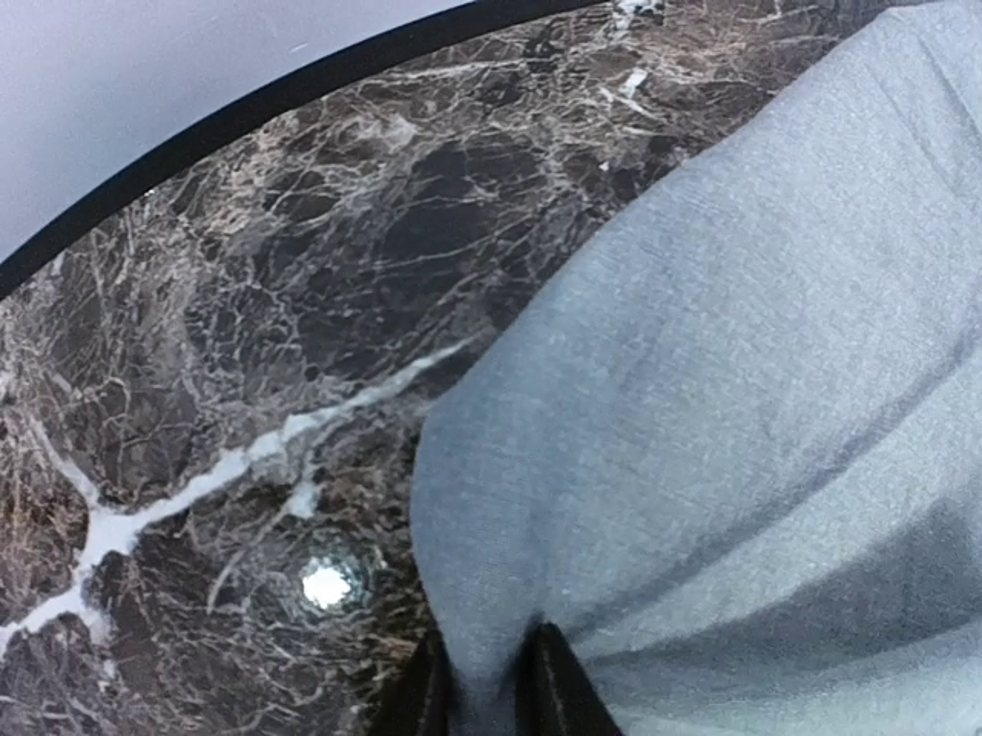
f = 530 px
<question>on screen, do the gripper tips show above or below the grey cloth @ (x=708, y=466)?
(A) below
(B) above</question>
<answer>(A) below</answer>
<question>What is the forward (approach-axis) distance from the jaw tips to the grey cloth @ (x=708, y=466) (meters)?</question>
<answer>0.016 m.</answer>
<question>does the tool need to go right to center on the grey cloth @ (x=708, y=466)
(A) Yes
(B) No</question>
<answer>(A) Yes</answer>
